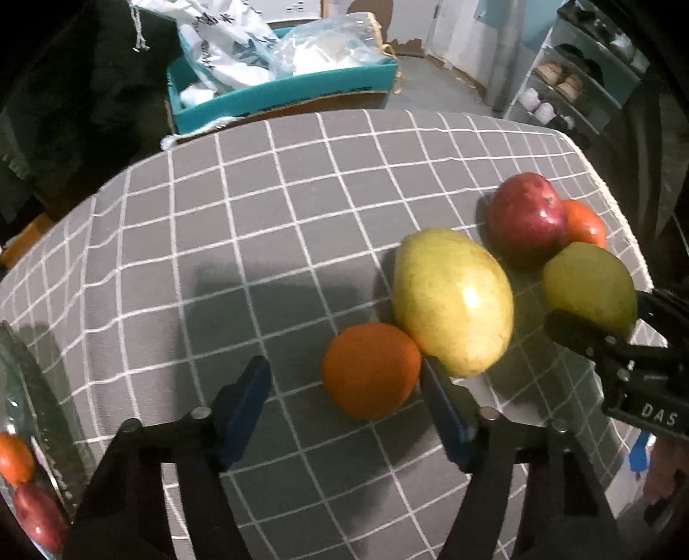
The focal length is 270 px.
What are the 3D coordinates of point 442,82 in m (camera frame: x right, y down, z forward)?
(0.542, -1.130, 1.024)

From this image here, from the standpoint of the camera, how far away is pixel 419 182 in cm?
19.2

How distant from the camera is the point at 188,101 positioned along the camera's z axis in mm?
288

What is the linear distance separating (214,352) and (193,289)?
1.56 inches

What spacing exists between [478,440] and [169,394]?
14.1 centimetres

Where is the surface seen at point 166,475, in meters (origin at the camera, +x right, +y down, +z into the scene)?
(-0.094, 0.098, 0.090)

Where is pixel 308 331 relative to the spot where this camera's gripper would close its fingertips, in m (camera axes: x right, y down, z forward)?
(-0.019, -0.012, 0.014)

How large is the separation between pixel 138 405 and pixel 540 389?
0.857 ft

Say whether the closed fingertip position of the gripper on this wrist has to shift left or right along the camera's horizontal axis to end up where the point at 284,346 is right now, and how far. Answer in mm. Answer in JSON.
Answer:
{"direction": "left", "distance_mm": 31}

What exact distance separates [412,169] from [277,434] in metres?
0.21

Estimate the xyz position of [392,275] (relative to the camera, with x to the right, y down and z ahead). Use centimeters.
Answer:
(3.1, -0.9, 16.6)

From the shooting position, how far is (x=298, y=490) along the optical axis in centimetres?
10.9

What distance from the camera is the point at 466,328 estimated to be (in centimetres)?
10.1

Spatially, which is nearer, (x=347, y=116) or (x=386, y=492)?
(x=386, y=492)

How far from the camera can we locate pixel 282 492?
0.11 meters

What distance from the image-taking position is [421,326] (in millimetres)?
110

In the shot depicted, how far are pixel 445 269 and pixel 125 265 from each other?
183mm

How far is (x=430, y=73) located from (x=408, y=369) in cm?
165.3

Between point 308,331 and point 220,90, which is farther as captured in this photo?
point 220,90

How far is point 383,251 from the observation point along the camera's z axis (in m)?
0.17

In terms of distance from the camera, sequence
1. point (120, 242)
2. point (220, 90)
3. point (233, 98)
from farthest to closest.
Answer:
point (220, 90) → point (233, 98) → point (120, 242)

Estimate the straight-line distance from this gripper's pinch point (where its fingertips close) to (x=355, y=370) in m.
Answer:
0.03

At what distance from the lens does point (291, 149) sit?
0.18m

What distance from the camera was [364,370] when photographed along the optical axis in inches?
3.98

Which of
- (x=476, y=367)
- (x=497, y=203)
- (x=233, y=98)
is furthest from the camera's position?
(x=233, y=98)

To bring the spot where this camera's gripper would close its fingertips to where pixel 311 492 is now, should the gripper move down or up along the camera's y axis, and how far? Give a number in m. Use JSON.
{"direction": "down", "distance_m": 0.072}

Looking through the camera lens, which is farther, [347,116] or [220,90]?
[220,90]
